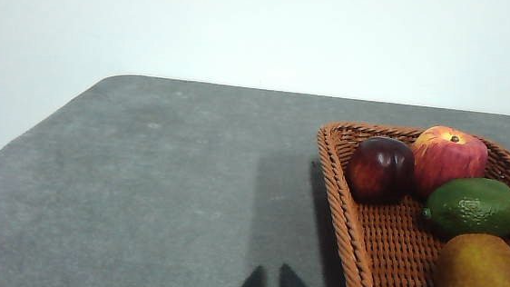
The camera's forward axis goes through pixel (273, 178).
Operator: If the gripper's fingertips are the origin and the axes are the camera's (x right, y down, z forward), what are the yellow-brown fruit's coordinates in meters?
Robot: (0.132, 0.036, 0.137)
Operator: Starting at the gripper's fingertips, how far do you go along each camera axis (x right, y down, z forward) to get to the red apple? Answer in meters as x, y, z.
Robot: (0.159, -0.050, 0.255)
